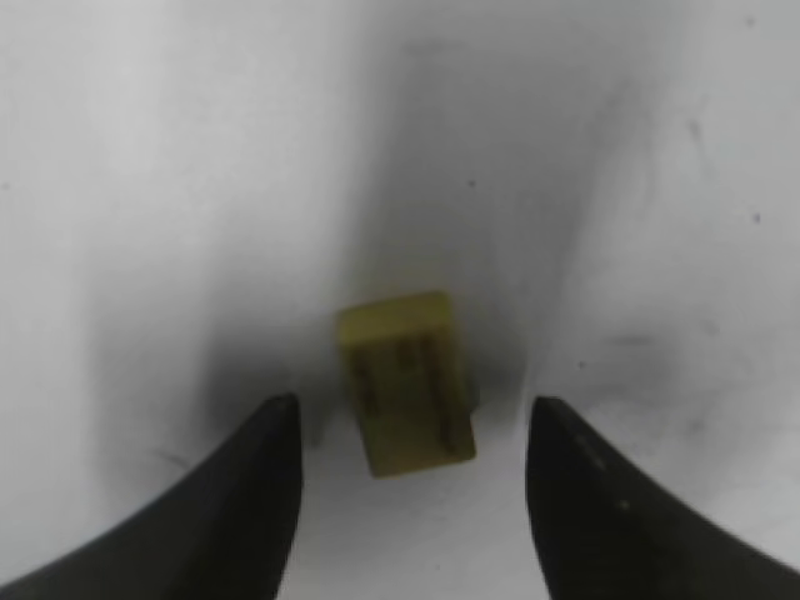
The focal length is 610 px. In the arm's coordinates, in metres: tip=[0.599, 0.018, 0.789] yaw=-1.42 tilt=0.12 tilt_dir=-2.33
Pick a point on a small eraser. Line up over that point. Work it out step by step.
Small eraser: pixel (408, 385)
Going straight down, the gripper lands at: (414, 457)
Error right in the image ~ -0.002 m
Error up in the image ~ 0.016 m
Image right, in the arm's axes = (cos(yaw), sin(yaw)) = (cos(-1.42), sin(-1.42)) = (0.150, -0.989)
Image up, in the arm's axes = (-sin(yaw), cos(yaw)) = (0.989, 0.150)
Move = error right * image right + error up * image up = -0.002 * (0.150, -0.989) + 0.016 * (0.989, 0.150) = (0.016, 0.004) m
New position = tip + move = (0.599, 0.018) + (0.016, 0.004) = (0.615, 0.022) m
Distance to move = sqrt(0.016**2 + 0.004**2) = 0.016 m
Lined up already (within 0.02 m)? 0.016 < 0.02, so yes
